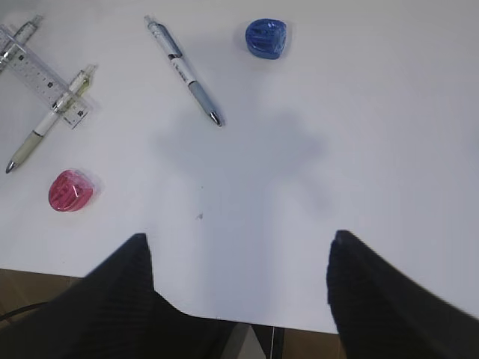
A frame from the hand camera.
How far forward, along the gripper's axis, is the white pen at x=157, y=29 from the tips of the jaws? Report lengths in inches. Number only.
12.8
How far off is the pink pencil sharpener from the hand's fingertips? Report lengths in inches. Number only.
12.2
Calculate the gripper-frame translation, excluding approach, that aligns the gripper with the white pen at x=157, y=29. Report lengths in inches. Number only. Positive means right and up.
-3.1, 1.6
